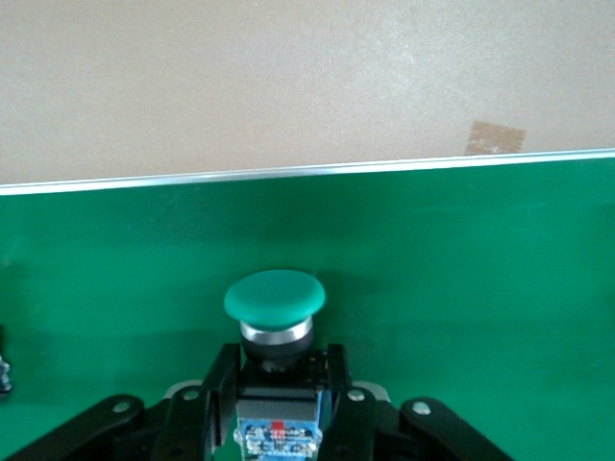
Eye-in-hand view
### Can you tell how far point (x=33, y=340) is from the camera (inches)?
Roughly 7 inches

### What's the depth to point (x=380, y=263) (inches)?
Roughly 6 inches

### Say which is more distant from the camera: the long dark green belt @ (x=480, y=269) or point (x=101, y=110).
Point (x=101, y=110)

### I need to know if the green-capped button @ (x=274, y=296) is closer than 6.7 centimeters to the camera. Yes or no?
No

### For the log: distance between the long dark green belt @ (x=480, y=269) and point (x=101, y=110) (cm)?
Roughly 22 centimeters

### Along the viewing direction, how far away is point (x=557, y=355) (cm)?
Roughly 16 centimeters

